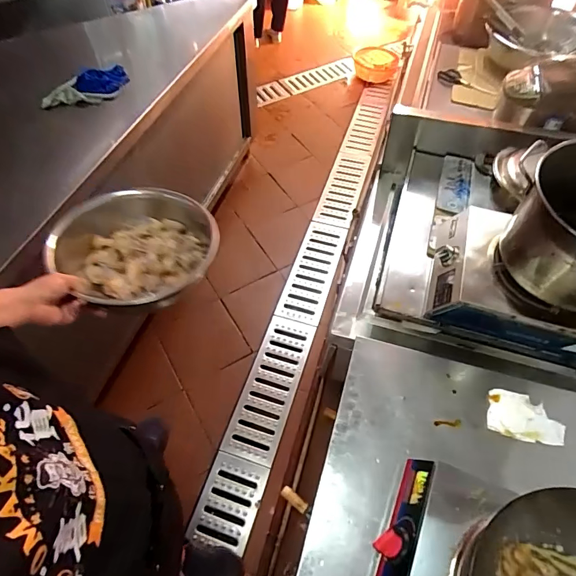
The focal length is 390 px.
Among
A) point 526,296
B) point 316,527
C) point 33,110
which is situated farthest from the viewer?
point 33,110

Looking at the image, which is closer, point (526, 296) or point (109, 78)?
point (526, 296)

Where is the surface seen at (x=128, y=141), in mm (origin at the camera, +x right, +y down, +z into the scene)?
(-454, -418, 1119)

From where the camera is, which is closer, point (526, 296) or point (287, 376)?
point (526, 296)

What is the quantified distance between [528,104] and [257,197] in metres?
1.28

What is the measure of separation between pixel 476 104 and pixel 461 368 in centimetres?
114.5

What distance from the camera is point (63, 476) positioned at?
0.31 m

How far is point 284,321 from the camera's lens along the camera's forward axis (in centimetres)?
171.5

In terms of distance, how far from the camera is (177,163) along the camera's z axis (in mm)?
1630

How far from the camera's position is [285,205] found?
209.8 cm

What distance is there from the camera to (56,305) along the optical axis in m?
0.66

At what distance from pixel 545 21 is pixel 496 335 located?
156.0cm

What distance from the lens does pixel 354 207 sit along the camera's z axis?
209.8cm

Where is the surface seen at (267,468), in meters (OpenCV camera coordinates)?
(-0.073, 0.643, 1.403)

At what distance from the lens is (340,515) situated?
0.77 metres

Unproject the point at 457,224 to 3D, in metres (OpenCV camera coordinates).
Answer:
(0.450, -0.169, 1.042)

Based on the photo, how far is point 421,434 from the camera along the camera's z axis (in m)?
0.83

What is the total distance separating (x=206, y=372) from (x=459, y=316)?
1.03 m

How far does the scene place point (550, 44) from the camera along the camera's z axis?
166.7 centimetres

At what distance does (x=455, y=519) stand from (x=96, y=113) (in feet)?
5.24

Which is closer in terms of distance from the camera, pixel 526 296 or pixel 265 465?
pixel 526 296

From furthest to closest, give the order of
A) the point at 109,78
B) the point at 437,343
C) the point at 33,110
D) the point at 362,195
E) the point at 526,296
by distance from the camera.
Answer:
1. the point at 362,195
2. the point at 33,110
3. the point at 109,78
4. the point at 437,343
5. the point at 526,296

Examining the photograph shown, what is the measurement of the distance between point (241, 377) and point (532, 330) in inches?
41.55
